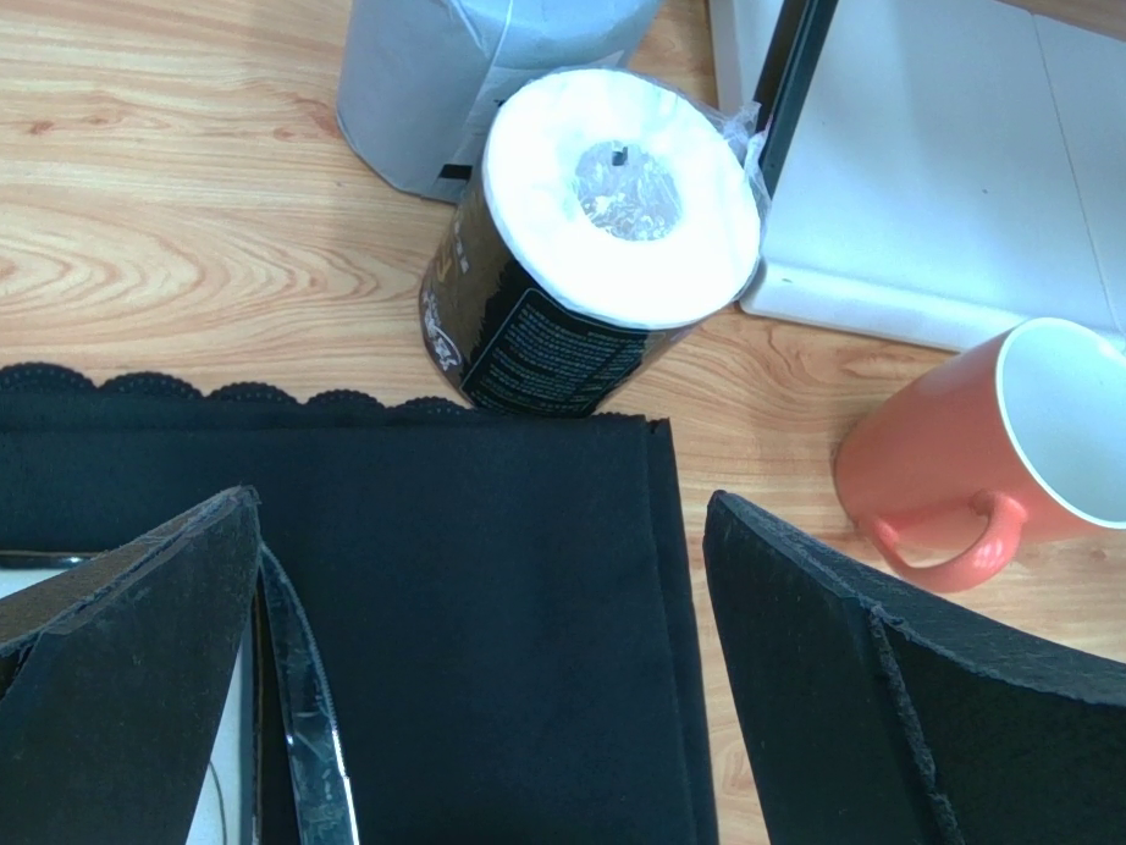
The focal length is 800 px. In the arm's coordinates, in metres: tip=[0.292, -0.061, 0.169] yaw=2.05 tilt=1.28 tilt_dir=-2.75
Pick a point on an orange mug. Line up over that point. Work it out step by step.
Orange mug: pixel (1014, 452)
Going straight down, the gripper lands at: (365, 621)
Offset right in the picture ≈ 0.210 m
Offset up in the picture ≈ 0.054 m
Picture right, in the arm's axes = (cos(yaw), sin(yaw)) = (cos(2.05), sin(2.05)) = (-0.461, 0.887)
Picture up, in the arm's axes = (-sin(yaw), cos(yaw)) = (-0.887, -0.461)
Move = offset right * picture right + offset up * picture up = 0.210 * (-0.461, 0.887) + 0.054 * (-0.887, -0.461) = (-0.145, 0.161) m
Target = tip + move = (0.292, -0.061) + (-0.145, 0.161) = (0.147, 0.100) m
Distance to move = sqrt((-0.145)^2 + 0.161^2) = 0.217 m
Lined up before the move (within 0.02 m)? 0.217 >= 0.02, so no
